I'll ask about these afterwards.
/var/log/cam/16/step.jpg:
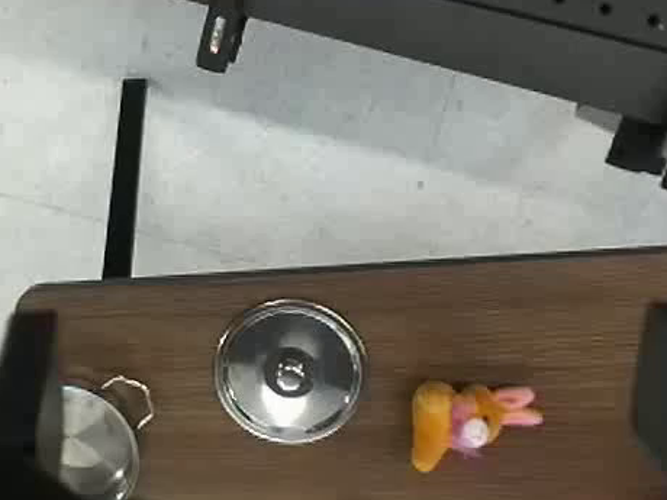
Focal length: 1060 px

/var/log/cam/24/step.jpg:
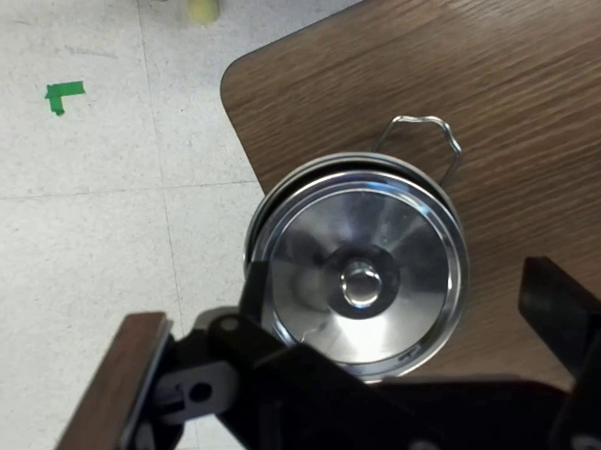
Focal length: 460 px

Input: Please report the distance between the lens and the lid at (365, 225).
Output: 7 inches.
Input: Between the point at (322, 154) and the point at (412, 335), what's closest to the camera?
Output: The point at (412, 335).
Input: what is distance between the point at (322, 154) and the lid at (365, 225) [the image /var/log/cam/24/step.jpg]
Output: 3 inches.
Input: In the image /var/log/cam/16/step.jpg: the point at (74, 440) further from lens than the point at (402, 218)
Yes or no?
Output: No.
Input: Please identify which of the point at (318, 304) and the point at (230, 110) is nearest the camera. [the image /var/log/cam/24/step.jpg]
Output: The point at (318, 304).
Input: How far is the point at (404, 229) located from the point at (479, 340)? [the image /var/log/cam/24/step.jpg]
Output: 4 inches.
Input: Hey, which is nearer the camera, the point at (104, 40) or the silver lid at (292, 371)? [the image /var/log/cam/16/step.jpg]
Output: The silver lid at (292, 371).
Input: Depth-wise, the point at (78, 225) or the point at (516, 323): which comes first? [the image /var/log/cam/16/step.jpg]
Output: The point at (516, 323).
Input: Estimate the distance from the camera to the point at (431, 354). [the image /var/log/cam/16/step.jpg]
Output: 28 inches.
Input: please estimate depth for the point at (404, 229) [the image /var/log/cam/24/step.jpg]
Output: 7 inches.
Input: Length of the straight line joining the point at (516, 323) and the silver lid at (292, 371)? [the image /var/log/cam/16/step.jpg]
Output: 6 inches.
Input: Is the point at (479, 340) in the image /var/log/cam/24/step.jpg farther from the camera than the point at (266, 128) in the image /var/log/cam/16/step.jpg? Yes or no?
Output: No.
